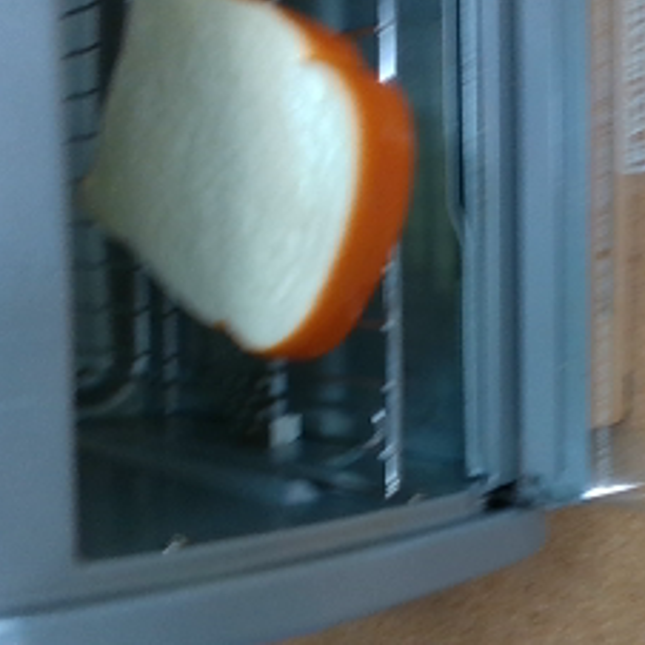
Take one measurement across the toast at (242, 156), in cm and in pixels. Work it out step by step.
Actual size ≈ 10.1 cm
Edge pixels: (164, 283), (323, 26)
Apparent size = √((323 - 164)² + (283 - 26)²) = 302 px
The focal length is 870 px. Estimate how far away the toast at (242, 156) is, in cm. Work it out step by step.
Distance = focal length × actual size / apparent size = 870 × 10.1 / 302 = 29.1 cm
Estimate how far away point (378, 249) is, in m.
0.251
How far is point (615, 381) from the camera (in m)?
0.350
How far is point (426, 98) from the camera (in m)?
0.308
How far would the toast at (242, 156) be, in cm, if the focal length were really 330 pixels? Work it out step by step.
Distance = focal length × actual size / apparent size = 330 × 10.1 / 302 = 11.0 cm
